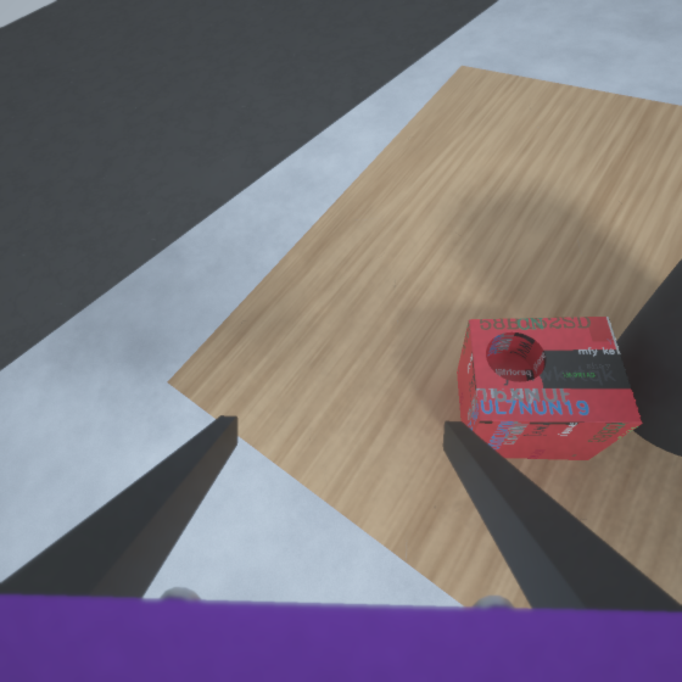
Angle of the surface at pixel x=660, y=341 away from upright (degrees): 1
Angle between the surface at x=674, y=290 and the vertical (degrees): 1
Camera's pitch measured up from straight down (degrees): 32
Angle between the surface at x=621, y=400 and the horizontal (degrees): 0
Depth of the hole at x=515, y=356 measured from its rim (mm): 23
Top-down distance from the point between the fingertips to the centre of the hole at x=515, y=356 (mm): 102
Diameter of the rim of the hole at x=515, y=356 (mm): 30
